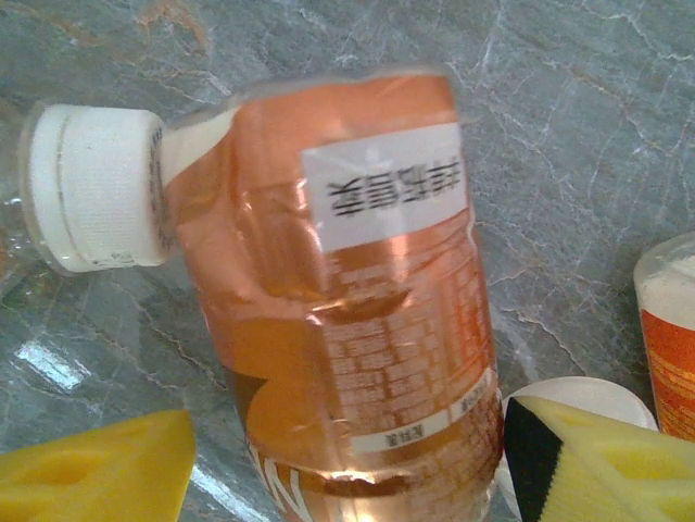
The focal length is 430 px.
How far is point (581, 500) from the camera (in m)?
0.06
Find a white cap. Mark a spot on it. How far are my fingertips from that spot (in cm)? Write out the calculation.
Where the fingertips would meet: pixel (347, 420), depth ≈ 9.4 cm
White cap: pixel (92, 169), depth ≈ 6.8 cm
Forward = object depth - fingertip depth = 6.8 - 9.4 = -2.6 cm
Right of the fingertips ≈ -4.1 cm
Down from the fingertips ≈ -5.0 cm
Distance = √(forward² + right² + down²) = √((-2.6)² + (-4.1)² + (-5.0)²) = 7.0 cm
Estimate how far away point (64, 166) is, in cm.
6.7
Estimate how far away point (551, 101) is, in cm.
13.2
